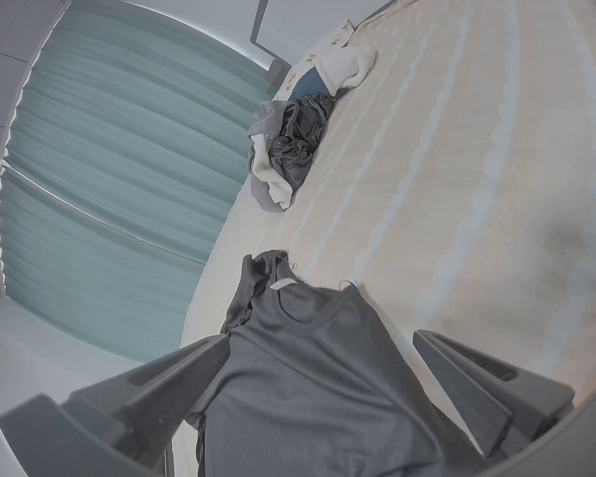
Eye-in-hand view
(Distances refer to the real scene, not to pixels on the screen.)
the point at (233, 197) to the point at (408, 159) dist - 5.3 feet
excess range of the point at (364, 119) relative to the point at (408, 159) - 0.3 feet
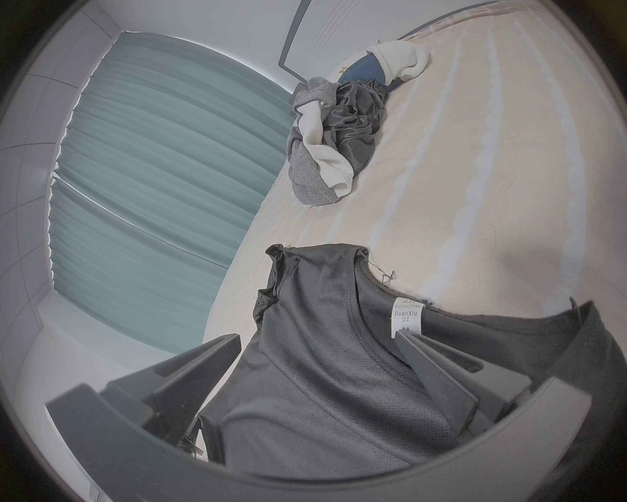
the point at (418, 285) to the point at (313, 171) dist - 0.7 feet
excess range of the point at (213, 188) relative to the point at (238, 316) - 2.7 feet
